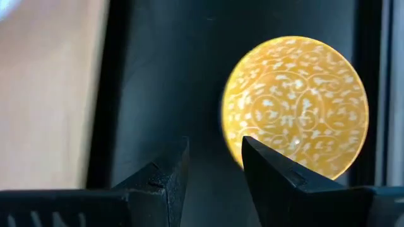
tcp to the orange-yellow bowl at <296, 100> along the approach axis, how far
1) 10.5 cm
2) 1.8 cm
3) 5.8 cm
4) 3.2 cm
1
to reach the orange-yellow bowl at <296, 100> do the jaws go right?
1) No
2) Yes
2
